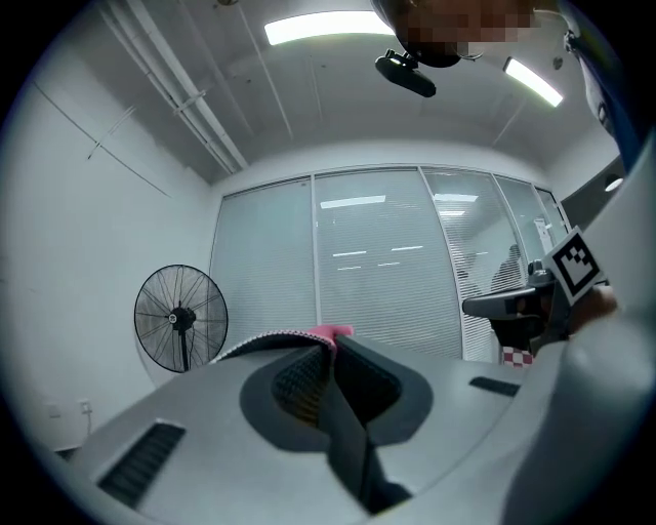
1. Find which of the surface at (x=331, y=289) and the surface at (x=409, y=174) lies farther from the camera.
surface at (x=409, y=174)
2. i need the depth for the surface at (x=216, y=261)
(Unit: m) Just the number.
1.25
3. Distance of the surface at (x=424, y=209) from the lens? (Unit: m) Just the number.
1.16
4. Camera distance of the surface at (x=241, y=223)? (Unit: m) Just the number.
1.32
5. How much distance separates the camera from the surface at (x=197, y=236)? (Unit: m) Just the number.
1.21
